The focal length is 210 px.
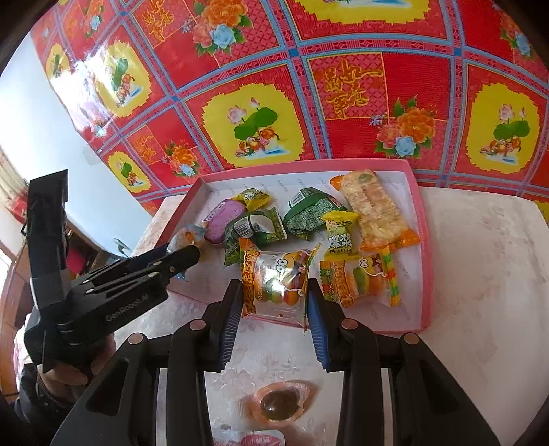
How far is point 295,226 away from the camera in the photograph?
18.9cm

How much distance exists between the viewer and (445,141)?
14.7 cm

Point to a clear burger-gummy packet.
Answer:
(275, 284)

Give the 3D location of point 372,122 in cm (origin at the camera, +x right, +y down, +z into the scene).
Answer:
(9.3, -10.3, 16.8)

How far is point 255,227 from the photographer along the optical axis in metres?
0.19

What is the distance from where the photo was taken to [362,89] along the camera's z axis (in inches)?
5.71

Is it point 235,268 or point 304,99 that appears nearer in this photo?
point 304,99

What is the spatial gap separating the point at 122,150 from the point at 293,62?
1.040 feet

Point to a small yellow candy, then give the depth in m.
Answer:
[339, 236], 0.168 m

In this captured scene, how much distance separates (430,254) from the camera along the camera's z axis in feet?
0.39

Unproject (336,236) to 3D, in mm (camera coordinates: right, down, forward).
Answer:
(51, 6, 169)

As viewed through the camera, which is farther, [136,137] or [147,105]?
[136,137]

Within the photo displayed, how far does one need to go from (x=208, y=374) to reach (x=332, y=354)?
0.14 meters

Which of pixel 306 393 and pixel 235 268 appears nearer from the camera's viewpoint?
pixel 306 393

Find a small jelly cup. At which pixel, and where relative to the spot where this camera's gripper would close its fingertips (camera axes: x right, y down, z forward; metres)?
(280, 405), offset (0.002, 0.085, -0.020)

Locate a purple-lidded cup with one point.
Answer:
[223, 219]

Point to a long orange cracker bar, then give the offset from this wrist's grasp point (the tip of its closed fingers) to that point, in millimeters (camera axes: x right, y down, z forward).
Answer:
[373,212], offset (86, -51, 42)

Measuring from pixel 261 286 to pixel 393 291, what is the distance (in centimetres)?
9.4

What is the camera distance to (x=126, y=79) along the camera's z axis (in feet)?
0.55

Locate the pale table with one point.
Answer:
[480,257]

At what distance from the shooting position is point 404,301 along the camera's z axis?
135 millimetres

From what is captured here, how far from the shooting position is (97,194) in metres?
0.49
